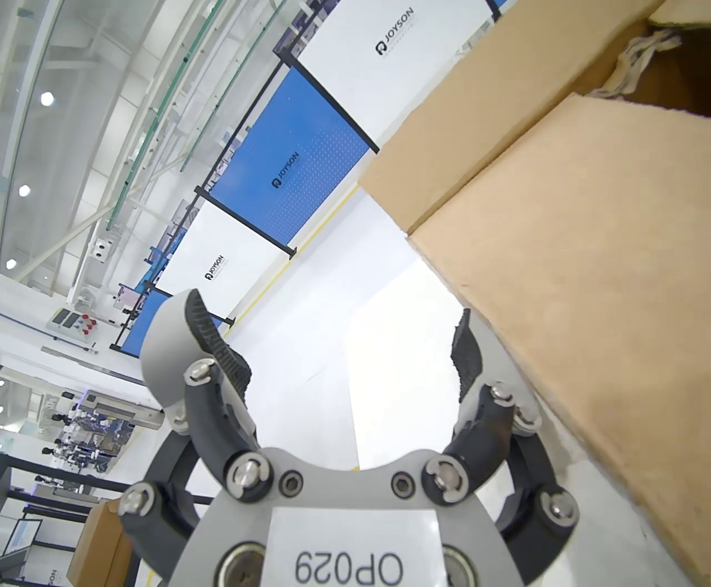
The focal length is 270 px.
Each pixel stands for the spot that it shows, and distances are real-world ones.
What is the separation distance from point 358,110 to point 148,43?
7.160 m

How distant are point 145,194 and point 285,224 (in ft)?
26.774

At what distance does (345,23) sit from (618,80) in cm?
270.7

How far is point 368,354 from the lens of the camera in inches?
15.64

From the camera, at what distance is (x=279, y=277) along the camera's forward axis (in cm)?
315.4

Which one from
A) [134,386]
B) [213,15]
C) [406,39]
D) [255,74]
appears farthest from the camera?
[255,74]

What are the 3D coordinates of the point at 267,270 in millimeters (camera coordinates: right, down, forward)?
(-1013, -388, 3414)

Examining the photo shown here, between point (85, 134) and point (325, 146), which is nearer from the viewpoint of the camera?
point (325, 146)

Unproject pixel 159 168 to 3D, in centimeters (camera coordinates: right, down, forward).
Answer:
(-586.9, -415.3, 801.2)

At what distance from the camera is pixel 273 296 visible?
294.8cm

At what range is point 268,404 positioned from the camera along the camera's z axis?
188.0 centimetres

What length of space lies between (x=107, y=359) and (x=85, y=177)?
17.672 feet

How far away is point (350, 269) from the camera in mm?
1971

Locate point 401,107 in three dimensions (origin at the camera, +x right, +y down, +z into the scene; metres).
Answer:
(0.505, -1.761, 2.352)

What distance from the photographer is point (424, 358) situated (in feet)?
1.062

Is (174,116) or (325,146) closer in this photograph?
(325,146)

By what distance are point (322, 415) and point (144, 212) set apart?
33.250ft

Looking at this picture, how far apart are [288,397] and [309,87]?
2.465 metres

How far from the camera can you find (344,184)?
286.5cm

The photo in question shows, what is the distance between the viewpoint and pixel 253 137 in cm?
233.8

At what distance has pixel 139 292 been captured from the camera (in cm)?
645.1

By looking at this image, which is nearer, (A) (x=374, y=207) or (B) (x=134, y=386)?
(A) (x=374, y=207)

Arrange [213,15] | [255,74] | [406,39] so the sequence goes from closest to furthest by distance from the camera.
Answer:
[406,39] < [213,15] < [255,74]
